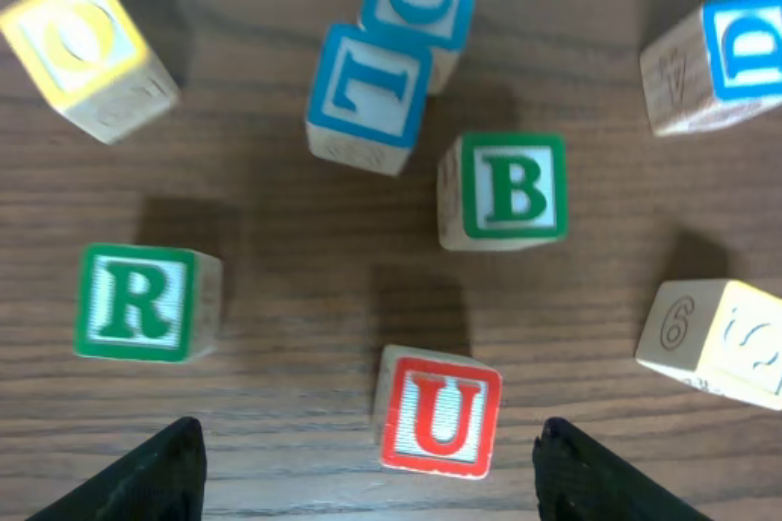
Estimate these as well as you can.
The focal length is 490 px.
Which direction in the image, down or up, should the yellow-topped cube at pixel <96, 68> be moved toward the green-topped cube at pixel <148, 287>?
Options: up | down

down

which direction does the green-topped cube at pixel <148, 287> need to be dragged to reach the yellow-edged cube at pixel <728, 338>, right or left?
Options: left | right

right

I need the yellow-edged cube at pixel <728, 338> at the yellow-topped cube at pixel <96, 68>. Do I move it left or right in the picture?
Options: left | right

left

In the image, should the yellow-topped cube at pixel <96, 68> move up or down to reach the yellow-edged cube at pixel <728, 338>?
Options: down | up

down

